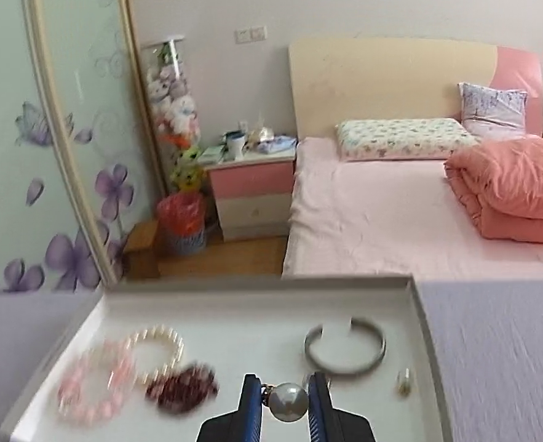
Q1. distance from camera to the grey pearl near (288,401), in inches? No need to be exact. Leave out the unit.
A1. 4

Q2. closer to camera: point (422,109) or the small charm near (403,381)?
A2. small charm near (403,381)

Q3. Depth estimate for point (7,216), please. Measure in inches. No need to be exact. Leave out the unit.
A3. 44

Q4. Point (425,87) — depth, in inches? No need to be exact. Leave out the unit.
A4. 75

Q5. Distance, point (177,110) to point (221,239), in inches? No need to be exact. Leave out the unit.
A5. 30

